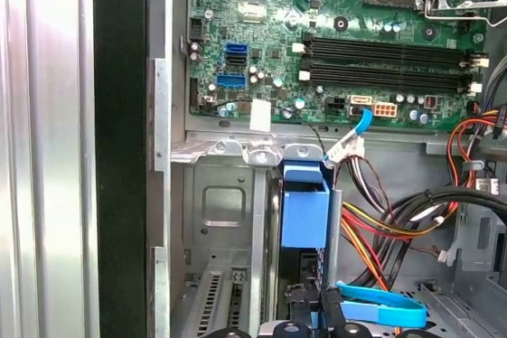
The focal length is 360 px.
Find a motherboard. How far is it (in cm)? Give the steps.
Position in the image: (320, 34)
Opposite edges: (188, 33), (484, 42)
Size in the image = √((484 - 188)² + (42 - 33)²) = 296 px
Physical size ≈ 24.4 cm
Depth = focal length × physical size / size in the image = 360 × 24.4 / 296 = 29.7 cm
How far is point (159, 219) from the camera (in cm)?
14.7
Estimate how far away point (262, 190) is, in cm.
16.3
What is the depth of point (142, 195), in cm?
13.9
